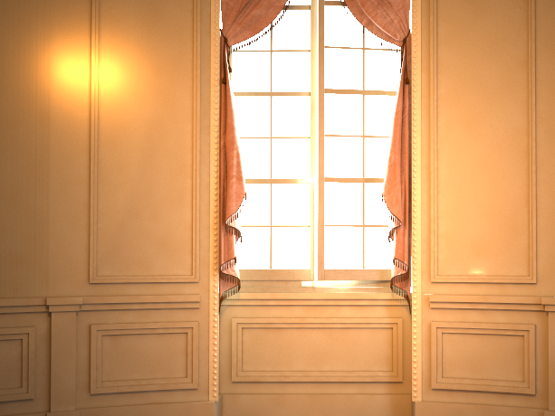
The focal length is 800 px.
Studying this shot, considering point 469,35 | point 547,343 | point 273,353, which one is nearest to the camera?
point 547,343

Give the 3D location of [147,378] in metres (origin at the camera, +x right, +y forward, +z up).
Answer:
(-0.85, 5.36, -1.12)

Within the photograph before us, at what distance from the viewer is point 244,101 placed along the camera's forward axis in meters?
5.80

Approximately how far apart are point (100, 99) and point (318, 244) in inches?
67.9

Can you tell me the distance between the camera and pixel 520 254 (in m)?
5.06

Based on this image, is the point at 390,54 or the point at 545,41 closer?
the point at 545,41

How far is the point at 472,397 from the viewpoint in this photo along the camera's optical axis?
5148mm

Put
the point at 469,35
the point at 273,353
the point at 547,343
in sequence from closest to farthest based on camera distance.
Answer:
the point at 547,343
the point at 469,35
the point at 273,353

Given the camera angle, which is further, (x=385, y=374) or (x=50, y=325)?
(x=385, y=374)

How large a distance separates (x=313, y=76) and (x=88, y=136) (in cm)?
159

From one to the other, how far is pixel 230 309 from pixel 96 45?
6.51 ft

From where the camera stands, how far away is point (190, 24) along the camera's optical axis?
555 centimetres

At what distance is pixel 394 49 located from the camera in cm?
548

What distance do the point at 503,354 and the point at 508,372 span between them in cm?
12

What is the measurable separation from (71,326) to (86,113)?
1.36m

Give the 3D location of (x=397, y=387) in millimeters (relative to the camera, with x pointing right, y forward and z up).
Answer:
(839, 5566, -1266)

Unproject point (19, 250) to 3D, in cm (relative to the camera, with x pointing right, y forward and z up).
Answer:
(-158, 515, -27)

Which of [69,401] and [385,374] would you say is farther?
[385,374]

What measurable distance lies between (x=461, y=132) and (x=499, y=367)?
1.57 meters

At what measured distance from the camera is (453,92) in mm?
5313

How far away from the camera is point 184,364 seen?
542cm

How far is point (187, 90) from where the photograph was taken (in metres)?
5.52

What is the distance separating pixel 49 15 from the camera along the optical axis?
5299 millimetres
